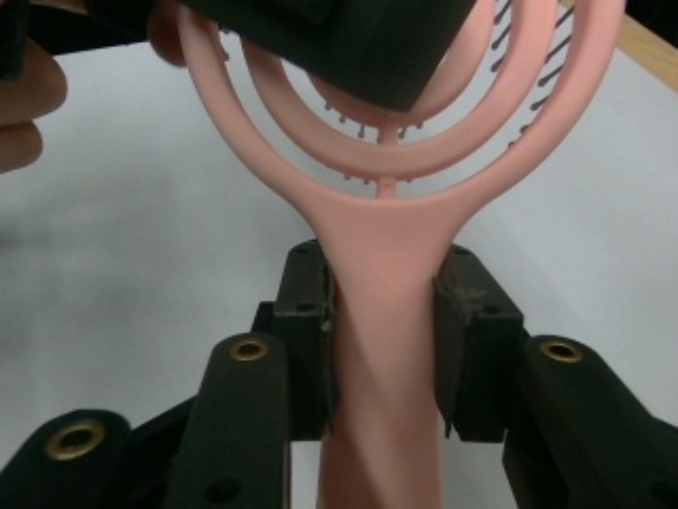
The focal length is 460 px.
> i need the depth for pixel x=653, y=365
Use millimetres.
221 mm
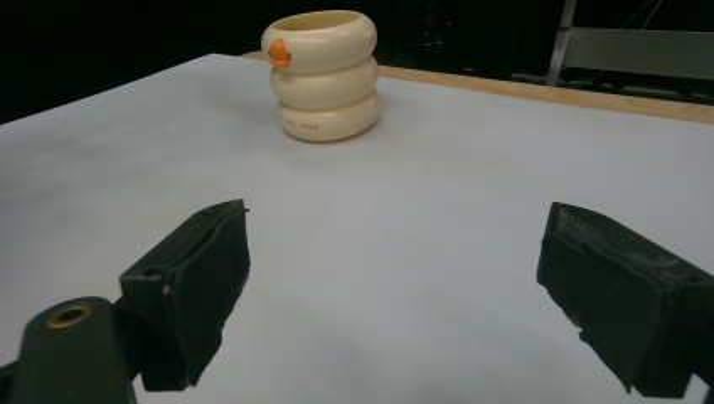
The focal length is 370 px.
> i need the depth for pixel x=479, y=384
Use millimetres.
159 mm
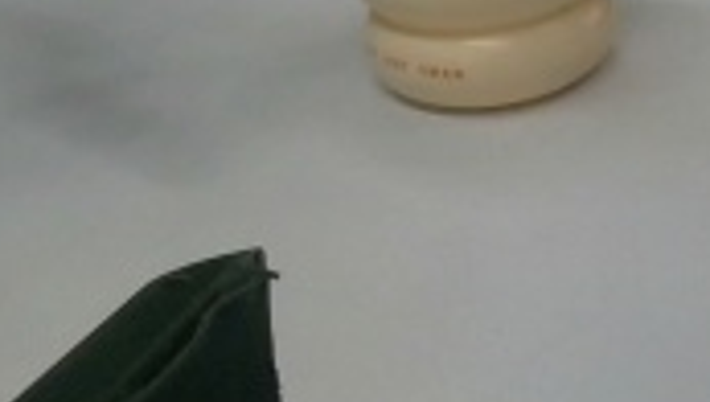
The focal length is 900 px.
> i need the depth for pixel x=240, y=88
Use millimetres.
411 mm
